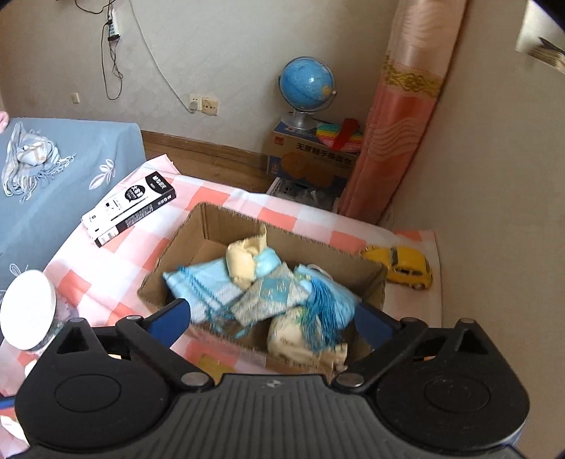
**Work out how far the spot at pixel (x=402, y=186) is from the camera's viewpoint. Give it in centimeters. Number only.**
72.0

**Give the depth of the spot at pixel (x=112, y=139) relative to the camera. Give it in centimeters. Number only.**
65.8

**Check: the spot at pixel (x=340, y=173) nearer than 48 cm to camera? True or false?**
False

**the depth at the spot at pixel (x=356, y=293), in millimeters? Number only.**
318

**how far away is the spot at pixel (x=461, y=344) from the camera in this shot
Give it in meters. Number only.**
0.074

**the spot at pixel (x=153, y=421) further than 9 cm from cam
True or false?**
False

